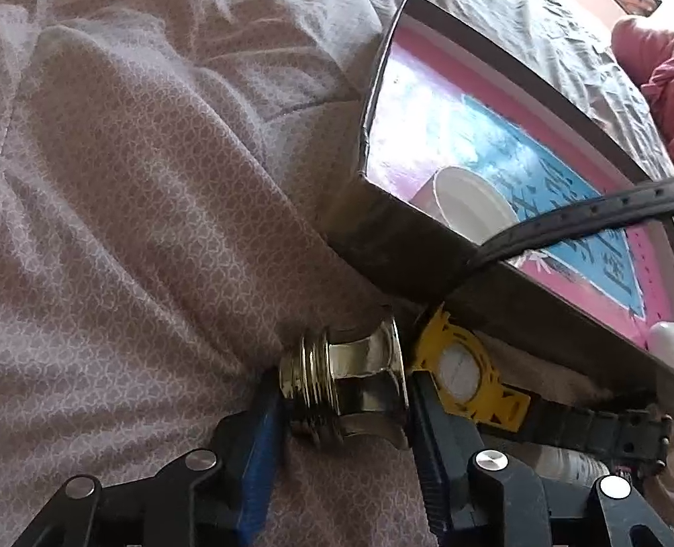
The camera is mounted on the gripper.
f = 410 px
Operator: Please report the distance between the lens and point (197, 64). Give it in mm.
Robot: roughly 168 mm
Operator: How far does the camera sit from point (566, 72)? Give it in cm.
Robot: roughly 45.0 cm
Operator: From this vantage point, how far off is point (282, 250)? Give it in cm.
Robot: roughly 12.9 cm
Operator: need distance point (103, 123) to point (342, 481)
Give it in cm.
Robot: roughly 13.6 cm
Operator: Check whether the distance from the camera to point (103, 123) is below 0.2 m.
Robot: yes
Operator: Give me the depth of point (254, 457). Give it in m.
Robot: roughly 0.079 m
